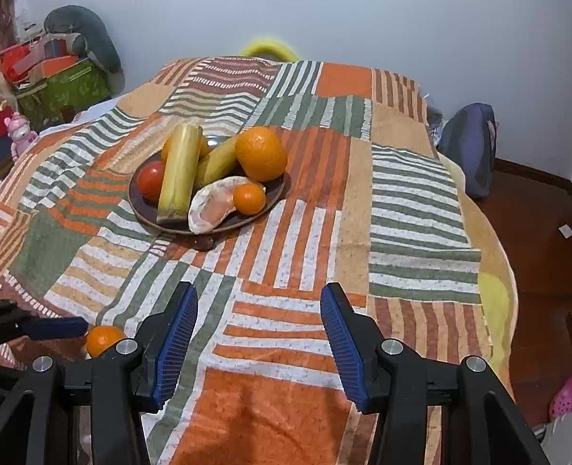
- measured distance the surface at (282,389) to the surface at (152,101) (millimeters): 585
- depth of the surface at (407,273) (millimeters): 276
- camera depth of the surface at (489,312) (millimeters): 241
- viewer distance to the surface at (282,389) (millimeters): 194
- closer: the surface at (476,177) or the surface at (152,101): surface at (152,101)
